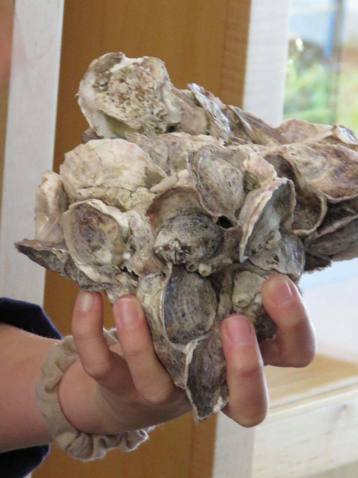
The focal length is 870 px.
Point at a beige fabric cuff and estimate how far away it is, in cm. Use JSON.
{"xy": [58, 418], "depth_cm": 55.9}
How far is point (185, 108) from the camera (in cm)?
43.0
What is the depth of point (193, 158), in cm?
38.6
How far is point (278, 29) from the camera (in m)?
0.631
